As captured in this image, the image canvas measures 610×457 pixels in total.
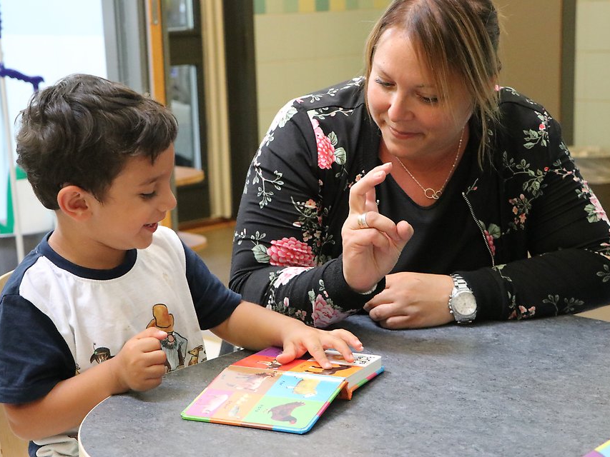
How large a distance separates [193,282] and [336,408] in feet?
1.38

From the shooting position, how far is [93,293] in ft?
3.91

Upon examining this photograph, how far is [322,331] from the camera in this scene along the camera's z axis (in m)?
1.21

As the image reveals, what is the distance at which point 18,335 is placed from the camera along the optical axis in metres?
1.10

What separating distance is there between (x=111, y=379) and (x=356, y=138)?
675 mm

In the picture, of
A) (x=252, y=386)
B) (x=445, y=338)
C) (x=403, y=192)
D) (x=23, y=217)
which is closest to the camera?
(x=252, y=386)

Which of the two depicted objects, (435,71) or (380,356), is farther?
(435,71)

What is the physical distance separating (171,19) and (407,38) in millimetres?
2986

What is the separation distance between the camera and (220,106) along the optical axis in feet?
14.1

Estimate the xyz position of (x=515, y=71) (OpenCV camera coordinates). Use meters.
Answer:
(0.71, -0.53, 2.78)

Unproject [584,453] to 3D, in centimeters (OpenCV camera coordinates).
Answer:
(31, 25, 91)

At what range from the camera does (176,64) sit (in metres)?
4.21

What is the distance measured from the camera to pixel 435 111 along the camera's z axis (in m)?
1.40

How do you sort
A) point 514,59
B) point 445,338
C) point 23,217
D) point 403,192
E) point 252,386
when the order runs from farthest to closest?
point 23,217 > point 514,59 > point 403,192 > point 445,338 > point 252,386

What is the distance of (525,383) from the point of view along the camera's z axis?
3.61 feet

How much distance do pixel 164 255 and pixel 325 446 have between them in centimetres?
50

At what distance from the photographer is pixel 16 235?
314 centimetres

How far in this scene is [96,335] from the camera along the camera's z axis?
3.88ft

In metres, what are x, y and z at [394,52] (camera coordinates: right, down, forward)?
(0.15, -0.29, 1.37)

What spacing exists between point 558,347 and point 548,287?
7.4 inches

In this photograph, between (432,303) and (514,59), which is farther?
(514,59)

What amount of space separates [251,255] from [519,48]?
1679 millimetres

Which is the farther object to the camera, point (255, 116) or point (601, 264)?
point (255, 116)
